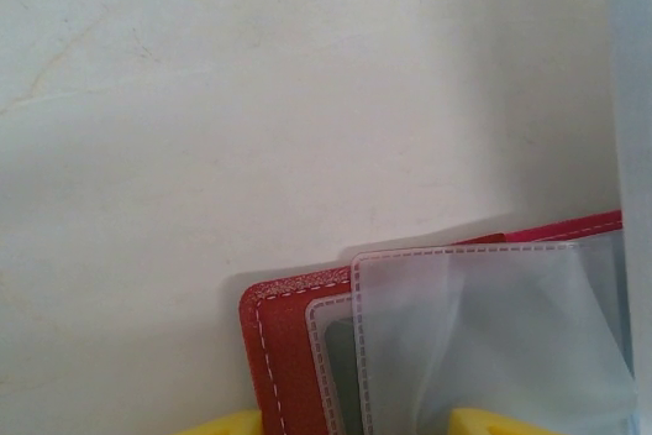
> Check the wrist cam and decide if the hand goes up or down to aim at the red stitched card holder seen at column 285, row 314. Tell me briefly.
The answer is up.
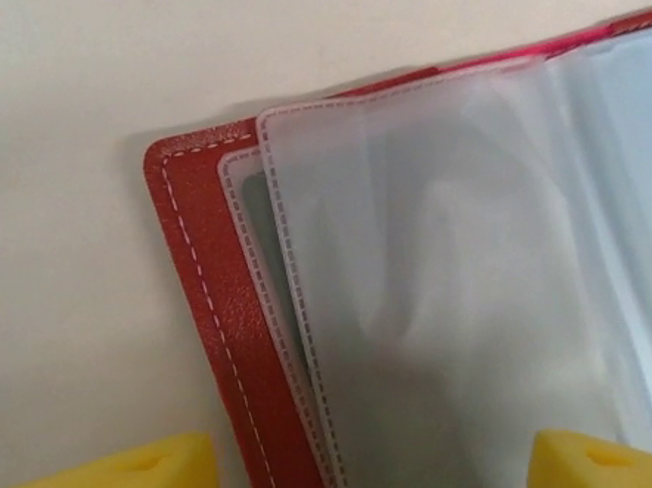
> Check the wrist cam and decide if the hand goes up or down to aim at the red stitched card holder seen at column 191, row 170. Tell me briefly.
The answer is up.
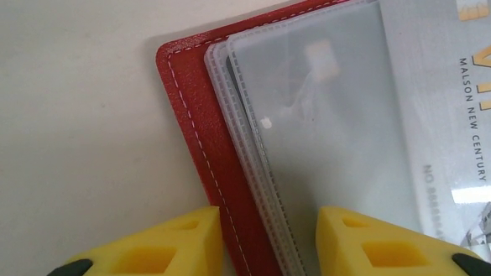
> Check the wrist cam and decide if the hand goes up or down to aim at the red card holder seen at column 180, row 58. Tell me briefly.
The answer is up.
